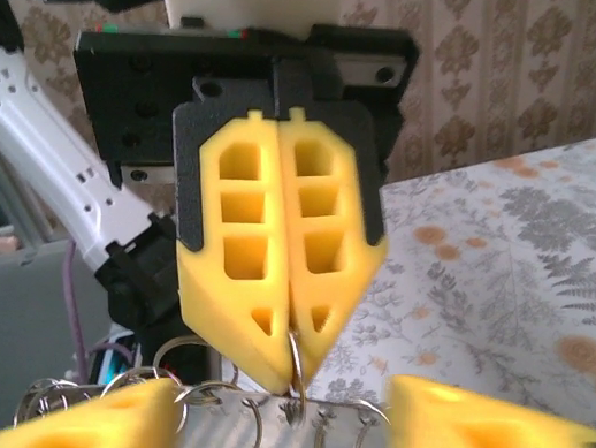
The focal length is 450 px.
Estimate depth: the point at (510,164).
approx. 27.0 in

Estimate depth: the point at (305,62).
approx. 4.8 in

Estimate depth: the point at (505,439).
approx. 2.9 in

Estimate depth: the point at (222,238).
approx. 4.0 in

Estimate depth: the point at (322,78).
approx. 4.8 in

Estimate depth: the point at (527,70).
approx. 28.1 in

